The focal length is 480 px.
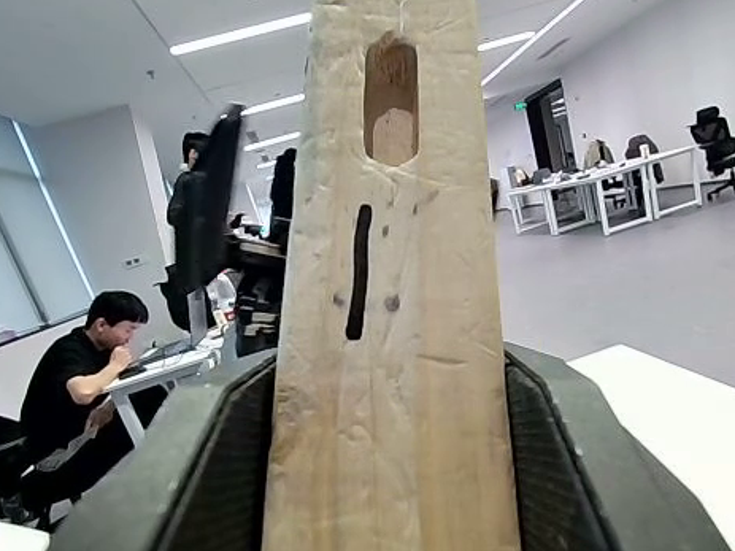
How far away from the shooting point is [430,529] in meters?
0.069

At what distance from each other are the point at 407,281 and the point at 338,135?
0.032 m

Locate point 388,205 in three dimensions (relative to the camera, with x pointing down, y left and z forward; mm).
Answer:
(-13, -4, 90)

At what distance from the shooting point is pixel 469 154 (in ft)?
0.313

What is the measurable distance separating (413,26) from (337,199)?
42 mm

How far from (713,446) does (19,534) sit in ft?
2.097

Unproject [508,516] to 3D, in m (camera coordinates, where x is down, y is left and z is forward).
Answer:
(0.038, -0.022, 0.071)

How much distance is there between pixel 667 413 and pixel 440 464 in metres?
0.647

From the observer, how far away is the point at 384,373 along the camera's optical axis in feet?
0.258

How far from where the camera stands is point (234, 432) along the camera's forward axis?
6.8 cm

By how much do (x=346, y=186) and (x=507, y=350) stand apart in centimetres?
4.2

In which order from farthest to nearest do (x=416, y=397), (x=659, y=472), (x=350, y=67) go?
(x=350, y=67), (x=416, y=397), (x=659, y=472)

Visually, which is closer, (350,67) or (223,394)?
(223,394)

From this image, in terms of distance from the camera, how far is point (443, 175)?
93 millimetres

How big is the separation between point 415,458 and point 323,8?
0.092 metres

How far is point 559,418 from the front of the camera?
0.062 m

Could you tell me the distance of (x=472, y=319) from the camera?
8.2cm

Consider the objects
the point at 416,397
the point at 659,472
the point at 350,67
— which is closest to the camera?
the point at 659,472

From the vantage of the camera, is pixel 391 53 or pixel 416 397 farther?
pixel 391 53

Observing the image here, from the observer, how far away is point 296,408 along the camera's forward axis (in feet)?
0.254

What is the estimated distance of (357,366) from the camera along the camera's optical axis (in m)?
0.079

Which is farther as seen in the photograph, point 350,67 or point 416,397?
point 350,67

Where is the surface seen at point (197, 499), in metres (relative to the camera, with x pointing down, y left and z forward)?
(0.028, 0.021, 0.058)
